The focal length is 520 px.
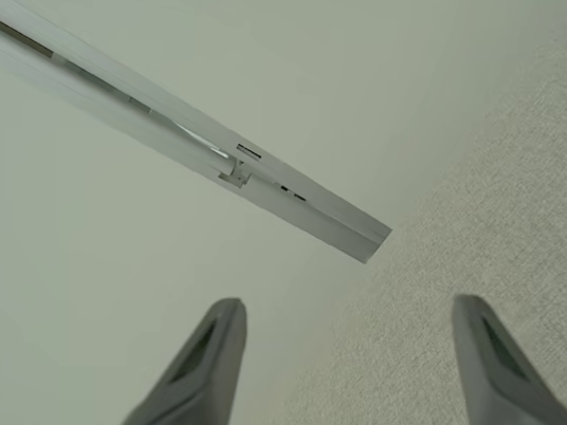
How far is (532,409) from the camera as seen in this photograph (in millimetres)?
74

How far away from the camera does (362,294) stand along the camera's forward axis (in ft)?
1.428

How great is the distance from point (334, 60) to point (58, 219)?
0.454 meters

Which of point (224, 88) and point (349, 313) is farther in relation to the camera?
point (224, 88)

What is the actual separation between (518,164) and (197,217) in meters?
0.544

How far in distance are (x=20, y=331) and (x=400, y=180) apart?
65.5cm

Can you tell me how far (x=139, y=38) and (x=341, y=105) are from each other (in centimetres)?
26.6

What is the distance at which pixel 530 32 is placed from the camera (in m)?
0.666

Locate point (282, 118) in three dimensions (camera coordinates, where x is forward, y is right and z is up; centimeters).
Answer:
(72.3, 0.1, 12.4)

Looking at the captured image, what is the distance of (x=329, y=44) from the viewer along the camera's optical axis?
2.243 ft

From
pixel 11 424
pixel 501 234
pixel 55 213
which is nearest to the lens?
pixel 501 234

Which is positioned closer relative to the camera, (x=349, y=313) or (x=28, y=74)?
(x=349, y=313)

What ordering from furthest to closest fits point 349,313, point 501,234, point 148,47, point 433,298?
point 148,47, point 349,313, point 433,298, point 501,234

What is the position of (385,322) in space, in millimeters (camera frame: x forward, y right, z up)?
(360, 73, -79)

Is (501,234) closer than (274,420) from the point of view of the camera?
Yes

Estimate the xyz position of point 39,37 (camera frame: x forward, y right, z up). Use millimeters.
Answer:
(687, -296, 212)

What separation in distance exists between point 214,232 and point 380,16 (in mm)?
377

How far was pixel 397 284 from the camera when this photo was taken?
14.98 inches

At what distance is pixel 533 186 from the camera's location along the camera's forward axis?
0.952 feet

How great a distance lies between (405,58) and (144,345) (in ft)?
1.989

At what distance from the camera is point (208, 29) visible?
0.682 m

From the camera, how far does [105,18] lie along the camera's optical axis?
2.231ft

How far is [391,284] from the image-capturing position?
388mm
